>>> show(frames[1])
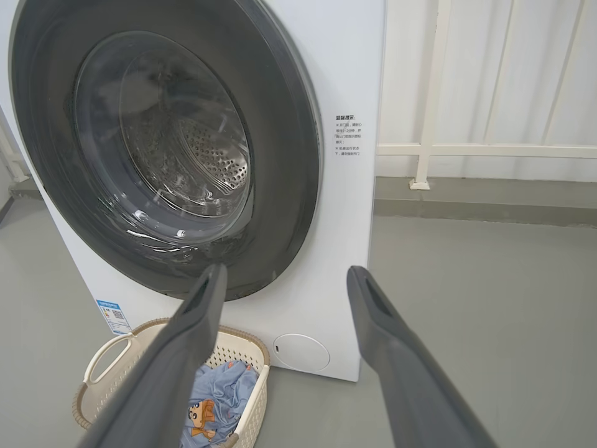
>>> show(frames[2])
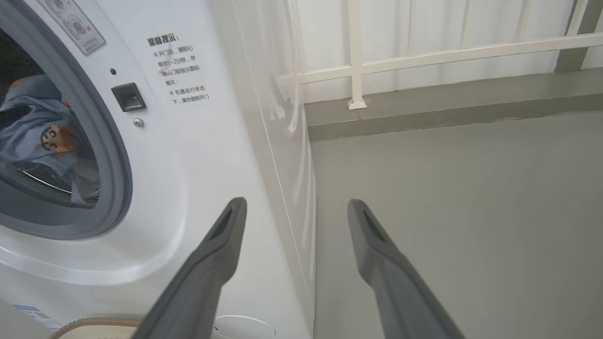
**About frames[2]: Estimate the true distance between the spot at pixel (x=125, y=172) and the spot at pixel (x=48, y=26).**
Between the spot at pixel (x=125, y=172) and the spot at pixel (x=48, y=26), the distance is 0.135 meters.

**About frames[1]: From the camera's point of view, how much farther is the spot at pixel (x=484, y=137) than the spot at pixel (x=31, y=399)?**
Along the optical axis, the spot at pixel (x=484, y=137) lies beyond the spot at pixel (x=31, y=399) by 0.508 meters.

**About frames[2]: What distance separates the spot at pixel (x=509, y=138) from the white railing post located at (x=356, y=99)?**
The segment joining the spot at pixel (x=509, y=138) and the white railing post located at (x=356, y=99) has a length of 0.513 meters.

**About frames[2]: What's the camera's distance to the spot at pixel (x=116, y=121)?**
From where the picture was taken, the spot at pixel (x=116, y=121) is about 0.213 meters away.

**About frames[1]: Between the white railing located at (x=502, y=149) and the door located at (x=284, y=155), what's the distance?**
A string stretched from the white railing located at (x=502, y=149) to the door located at (x=284, y=155) would measure 1.011 meters.

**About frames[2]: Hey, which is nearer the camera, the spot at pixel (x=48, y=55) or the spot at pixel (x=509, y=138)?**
Measured from the camera, the closer of the spot at pixel (x=48, y=55) and the spot at pixel (x=509, y=138) is the spot at pixel (x=48, y=55).

